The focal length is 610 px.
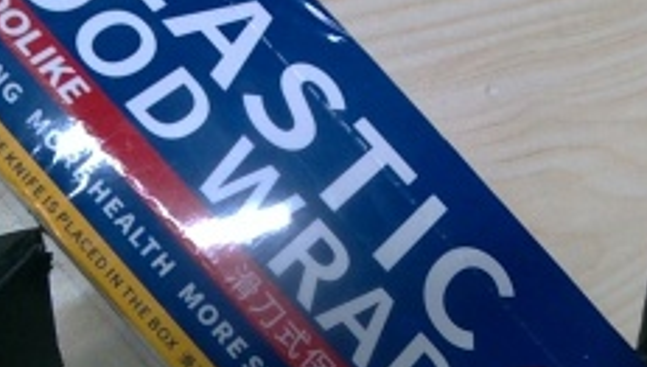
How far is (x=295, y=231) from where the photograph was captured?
0.077 m

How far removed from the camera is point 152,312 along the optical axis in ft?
0.232

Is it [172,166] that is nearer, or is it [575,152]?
[172,166]

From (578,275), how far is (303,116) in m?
0.099

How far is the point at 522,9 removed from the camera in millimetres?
165

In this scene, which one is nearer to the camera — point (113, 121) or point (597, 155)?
point (113, 121)

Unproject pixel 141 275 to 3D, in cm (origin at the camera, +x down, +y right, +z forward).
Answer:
(1.1, -2.2, 7.1)

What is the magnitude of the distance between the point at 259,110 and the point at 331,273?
2.3 centimetres

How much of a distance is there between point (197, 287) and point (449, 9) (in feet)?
0.371

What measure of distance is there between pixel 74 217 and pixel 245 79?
0.028m

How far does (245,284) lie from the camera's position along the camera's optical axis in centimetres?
7.4

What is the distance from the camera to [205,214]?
0.245ft

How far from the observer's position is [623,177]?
16.1 centimetres

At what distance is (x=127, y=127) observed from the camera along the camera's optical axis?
75 millimetres

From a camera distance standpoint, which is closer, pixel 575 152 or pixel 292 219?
pixel 292 219

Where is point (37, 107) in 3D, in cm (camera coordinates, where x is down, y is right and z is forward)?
(-0.9, -3.5, 7.3)

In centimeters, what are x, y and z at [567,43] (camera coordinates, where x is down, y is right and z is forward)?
(-3.7, 6.4, 16.6)

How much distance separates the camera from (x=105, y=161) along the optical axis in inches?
2.88

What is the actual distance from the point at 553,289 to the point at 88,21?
72 mm

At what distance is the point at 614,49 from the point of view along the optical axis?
0.559 feet

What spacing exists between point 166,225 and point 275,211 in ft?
0.045
